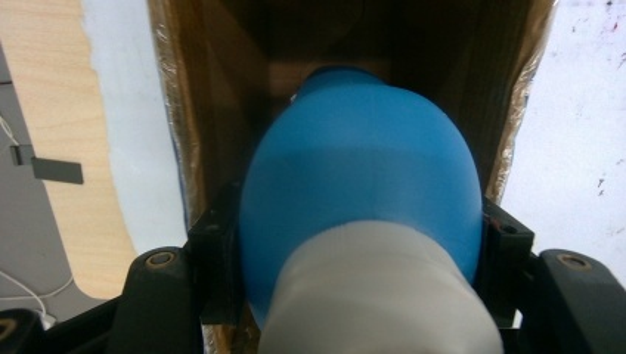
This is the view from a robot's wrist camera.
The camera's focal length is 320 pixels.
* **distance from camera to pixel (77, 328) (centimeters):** 6.4
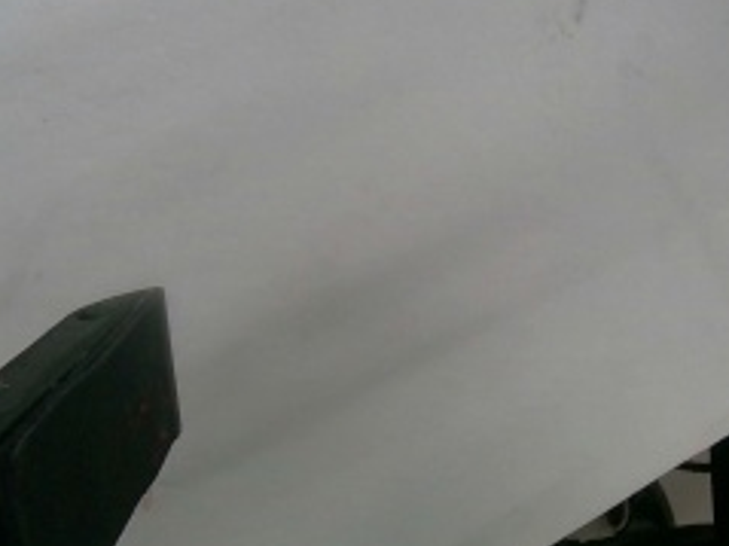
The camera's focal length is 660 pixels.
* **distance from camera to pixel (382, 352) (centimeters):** 17.5
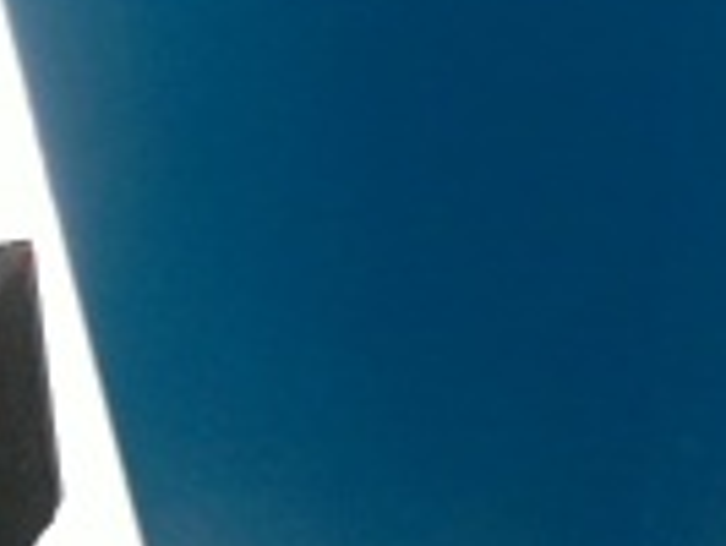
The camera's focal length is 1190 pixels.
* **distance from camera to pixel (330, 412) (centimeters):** 5.4
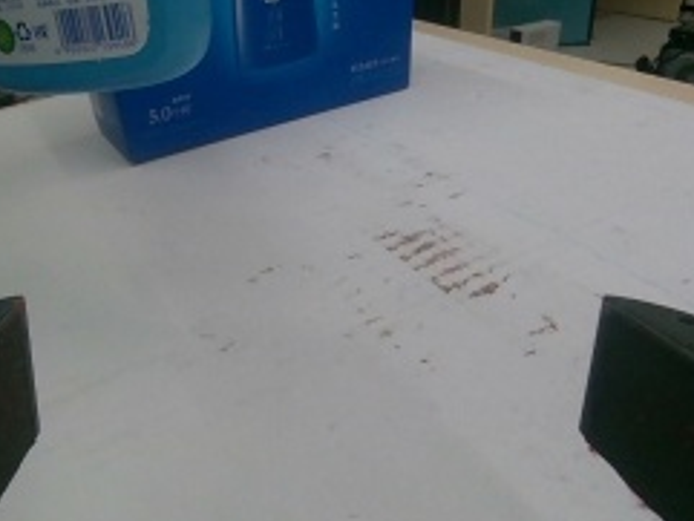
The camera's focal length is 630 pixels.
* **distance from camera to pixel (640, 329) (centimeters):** 9.3
